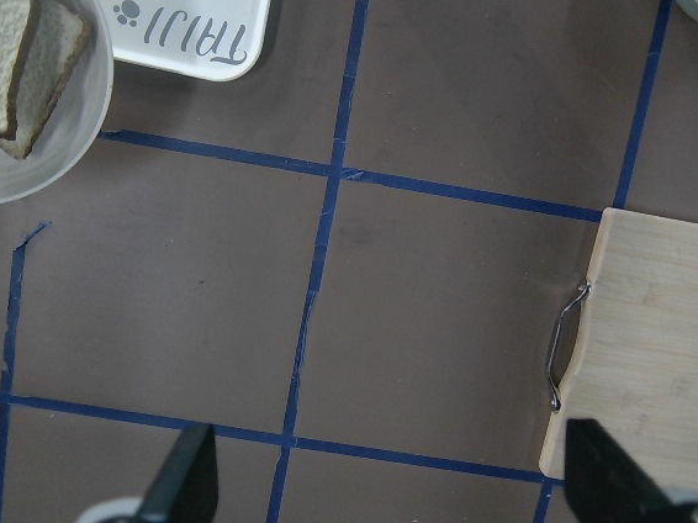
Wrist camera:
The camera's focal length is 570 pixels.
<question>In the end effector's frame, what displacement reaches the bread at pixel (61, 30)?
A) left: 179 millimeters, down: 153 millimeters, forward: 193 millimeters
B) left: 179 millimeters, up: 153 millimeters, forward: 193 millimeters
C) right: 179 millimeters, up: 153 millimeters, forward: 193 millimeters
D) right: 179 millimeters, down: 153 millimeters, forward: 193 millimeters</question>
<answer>B)</answer>
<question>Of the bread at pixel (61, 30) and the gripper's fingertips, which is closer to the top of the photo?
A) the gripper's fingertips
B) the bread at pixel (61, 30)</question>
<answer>B)</answer>
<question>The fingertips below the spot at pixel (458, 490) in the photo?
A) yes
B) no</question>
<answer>B)</answer>
